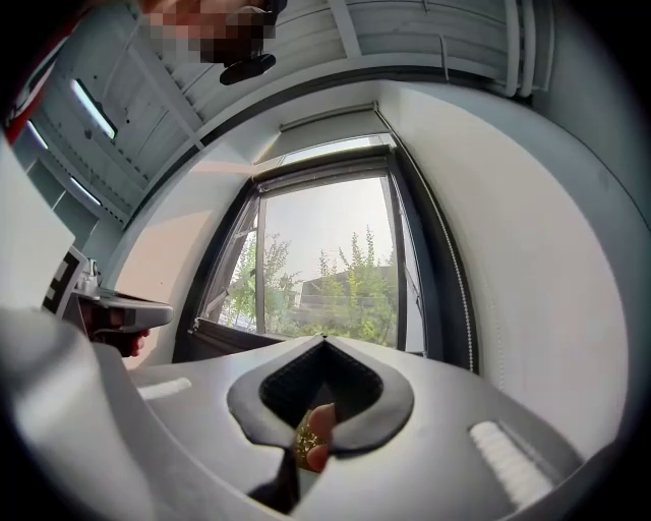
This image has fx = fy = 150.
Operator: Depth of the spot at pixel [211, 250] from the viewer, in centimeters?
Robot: 51.7 centimeters
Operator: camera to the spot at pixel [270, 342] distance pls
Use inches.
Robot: 12.9 inches
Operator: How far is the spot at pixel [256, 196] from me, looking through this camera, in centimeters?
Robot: 75.3 centimeters
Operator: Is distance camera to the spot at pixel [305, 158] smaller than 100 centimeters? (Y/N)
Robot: Y
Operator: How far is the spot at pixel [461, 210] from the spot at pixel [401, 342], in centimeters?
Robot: 50.0 centimeters
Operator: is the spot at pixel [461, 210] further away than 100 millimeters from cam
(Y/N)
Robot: Y
